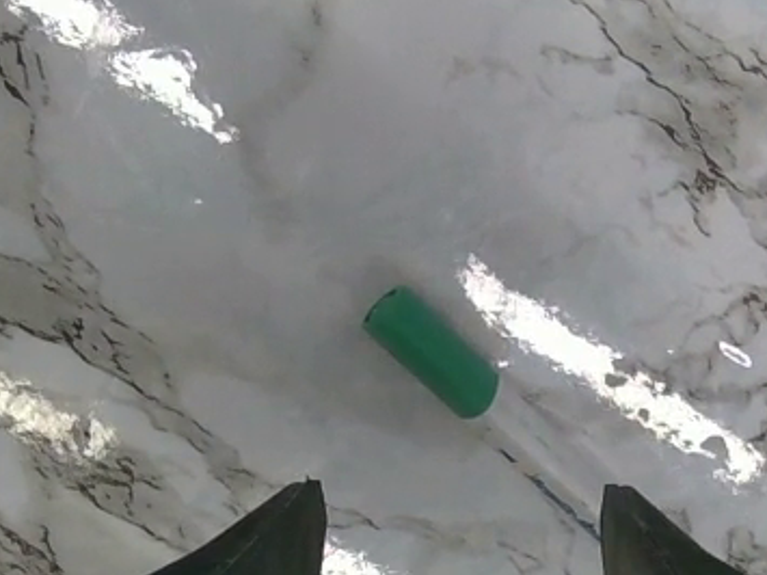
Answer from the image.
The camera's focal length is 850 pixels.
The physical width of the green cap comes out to 0.5 in.
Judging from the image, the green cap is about 1.3 in long.
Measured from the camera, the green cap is 6.9 in away.
